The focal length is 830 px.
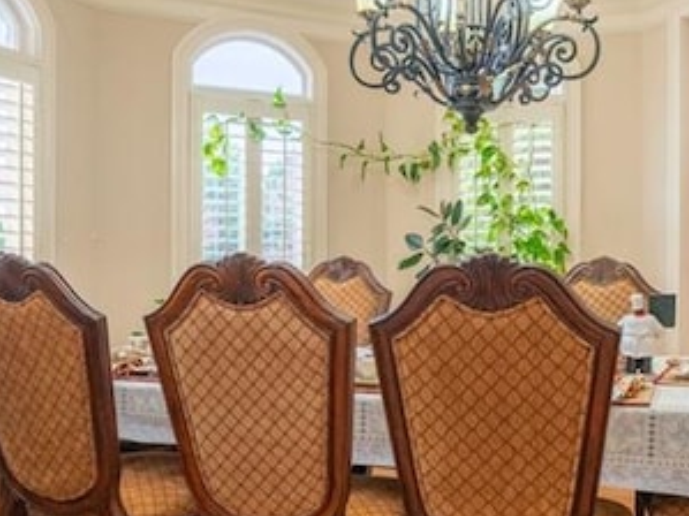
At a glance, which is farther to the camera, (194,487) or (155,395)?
(155,395)

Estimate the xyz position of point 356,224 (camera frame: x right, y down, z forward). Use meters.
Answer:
(0.09, -0.21, 5.25)

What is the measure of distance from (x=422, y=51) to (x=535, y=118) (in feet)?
7.43

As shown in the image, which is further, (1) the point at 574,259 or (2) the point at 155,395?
(1) the point at 574,259

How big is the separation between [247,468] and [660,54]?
3.61m

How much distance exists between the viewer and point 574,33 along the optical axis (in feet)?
15.4

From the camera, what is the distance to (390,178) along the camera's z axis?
526 cm

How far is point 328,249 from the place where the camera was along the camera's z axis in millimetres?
5186

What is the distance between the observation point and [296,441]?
6.37 ft

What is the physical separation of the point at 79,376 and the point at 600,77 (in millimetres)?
3613

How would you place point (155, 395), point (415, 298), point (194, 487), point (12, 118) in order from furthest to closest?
1. point (12, 118)
2. point (155, 395)
3. point (194, 487)
4. point (415, 298)

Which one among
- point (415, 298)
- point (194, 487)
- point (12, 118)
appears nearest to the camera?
point (415, 298)

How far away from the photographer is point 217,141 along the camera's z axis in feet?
16.2

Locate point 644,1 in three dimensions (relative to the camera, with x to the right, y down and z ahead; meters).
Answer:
(1.71, -1.48, 4.57)

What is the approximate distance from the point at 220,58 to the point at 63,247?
1456 mm

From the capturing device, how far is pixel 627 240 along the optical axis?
4.68m

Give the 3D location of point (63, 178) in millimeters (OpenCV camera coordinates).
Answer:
(-1393, -399, 4566)

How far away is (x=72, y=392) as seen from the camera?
7.18 ft

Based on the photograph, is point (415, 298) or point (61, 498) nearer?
point (415, 298)

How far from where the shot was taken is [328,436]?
6.27 ft

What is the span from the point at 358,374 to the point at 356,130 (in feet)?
9.57

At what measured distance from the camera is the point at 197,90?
197 inches

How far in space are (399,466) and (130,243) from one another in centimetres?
333
